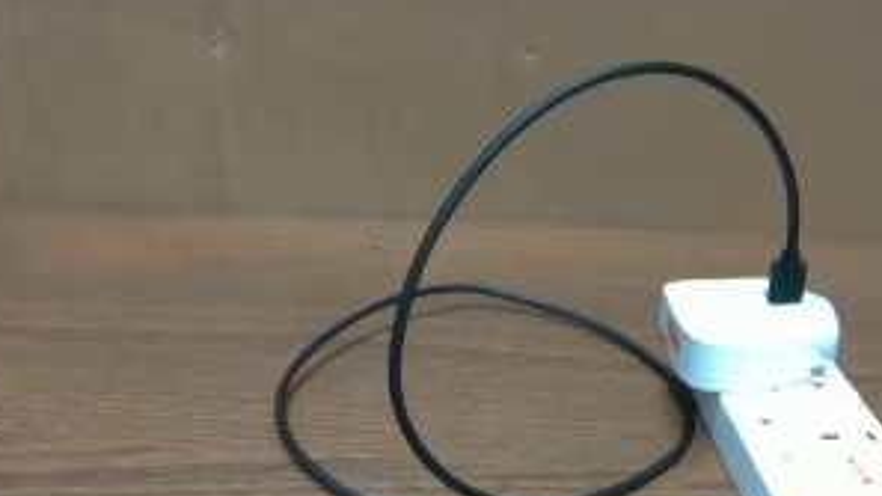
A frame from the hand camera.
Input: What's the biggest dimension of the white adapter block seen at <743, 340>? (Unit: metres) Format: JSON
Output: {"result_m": 0.071}
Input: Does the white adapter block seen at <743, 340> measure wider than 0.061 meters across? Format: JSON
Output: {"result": false}
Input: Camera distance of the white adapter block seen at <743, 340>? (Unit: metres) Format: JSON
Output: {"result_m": 0.397}
